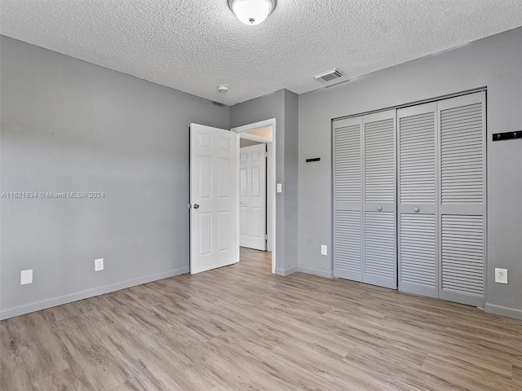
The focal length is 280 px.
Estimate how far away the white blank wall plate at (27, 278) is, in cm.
260.7
